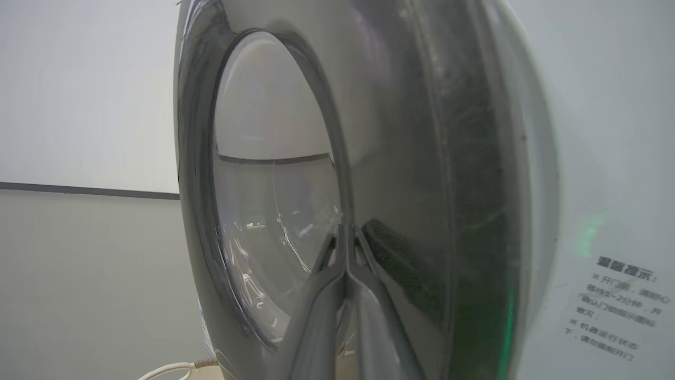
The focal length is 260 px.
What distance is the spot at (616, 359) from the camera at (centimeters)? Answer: I'd estimate 10.1 cm.
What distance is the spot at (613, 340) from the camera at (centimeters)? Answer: I'd estimate 10.1 cm.
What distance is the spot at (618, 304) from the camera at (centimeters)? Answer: I'd estimate 9.9 cm.
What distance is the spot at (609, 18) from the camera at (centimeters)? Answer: I'd estimate 9.1 cm.
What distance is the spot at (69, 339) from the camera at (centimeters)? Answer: I'd estimate 53.9 cm.
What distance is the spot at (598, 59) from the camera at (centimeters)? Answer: I'd estimate 9.5 cm.
